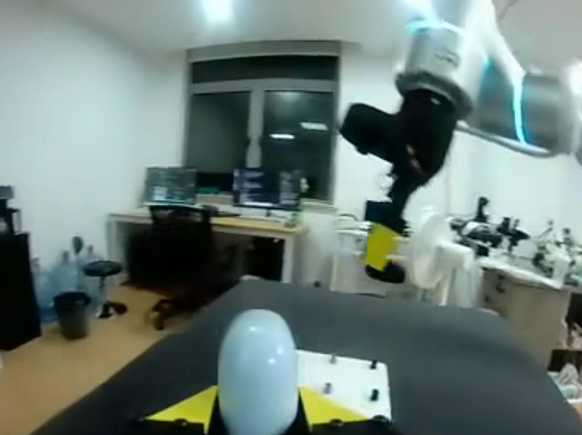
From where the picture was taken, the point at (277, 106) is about 3.057m away.
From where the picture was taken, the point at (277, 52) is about 2.914m away.
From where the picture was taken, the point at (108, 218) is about 2.423m away.
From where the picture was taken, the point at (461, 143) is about 2.516m away.
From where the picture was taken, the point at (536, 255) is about 1.892m away.
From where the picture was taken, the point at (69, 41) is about 1.816m away.
